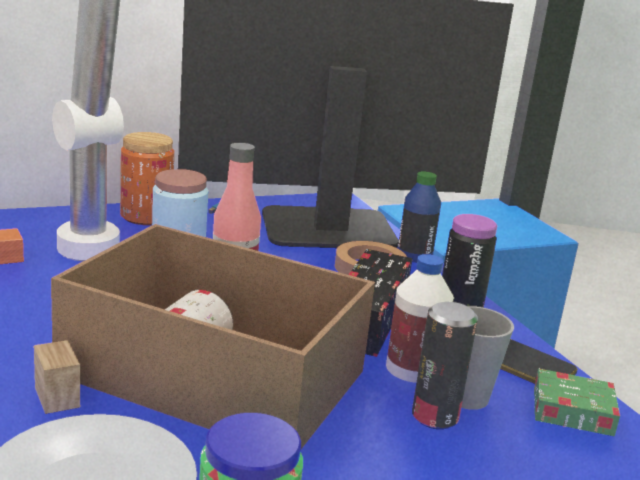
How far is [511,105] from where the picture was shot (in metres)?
2.903

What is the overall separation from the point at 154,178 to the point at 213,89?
6.75 inches

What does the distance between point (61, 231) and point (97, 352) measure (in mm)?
382

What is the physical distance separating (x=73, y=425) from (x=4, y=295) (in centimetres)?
34.3

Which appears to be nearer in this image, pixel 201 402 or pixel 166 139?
pixel 201 402

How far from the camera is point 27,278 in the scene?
117.5 centimetres

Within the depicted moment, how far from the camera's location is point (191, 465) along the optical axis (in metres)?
0.802

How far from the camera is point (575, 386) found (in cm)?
99.2

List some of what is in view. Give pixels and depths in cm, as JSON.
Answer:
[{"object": "jar", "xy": [142, 172], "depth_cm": 135.5}, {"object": "box", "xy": [576, 402], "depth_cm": 95.9}]

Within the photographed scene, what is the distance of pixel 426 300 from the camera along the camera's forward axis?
0.983 meters

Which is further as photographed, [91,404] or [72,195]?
[72,195]

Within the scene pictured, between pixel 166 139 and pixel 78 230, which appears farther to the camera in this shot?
pixel 166 139

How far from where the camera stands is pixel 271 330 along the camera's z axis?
105.9 cm

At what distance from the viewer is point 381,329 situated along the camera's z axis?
1056 millimetres

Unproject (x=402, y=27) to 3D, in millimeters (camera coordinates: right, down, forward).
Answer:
(130, -335, 1342)

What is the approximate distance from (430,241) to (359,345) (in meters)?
0.406

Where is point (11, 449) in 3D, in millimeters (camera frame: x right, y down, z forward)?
(-291, 197, 801)

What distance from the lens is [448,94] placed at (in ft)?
4.581
